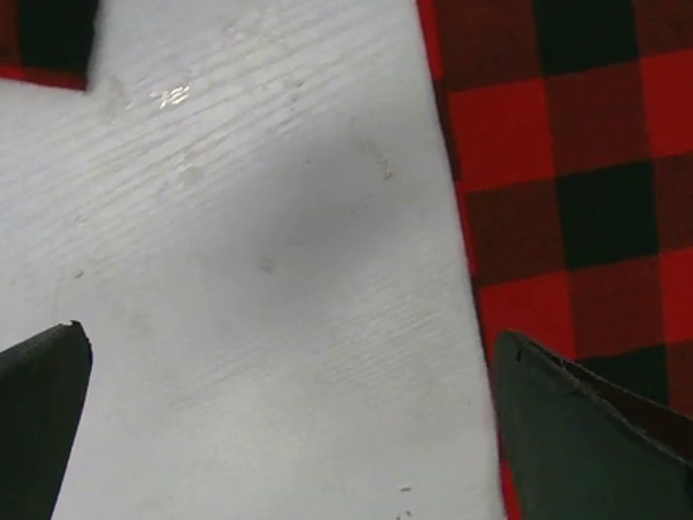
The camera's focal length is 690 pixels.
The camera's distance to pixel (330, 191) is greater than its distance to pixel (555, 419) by 6.4 inches.
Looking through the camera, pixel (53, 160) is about 10.4 inches away.
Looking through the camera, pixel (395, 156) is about 10.8 inches away.
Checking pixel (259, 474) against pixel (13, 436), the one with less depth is pixel (13, 436).
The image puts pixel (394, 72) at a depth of 10.5 inches.
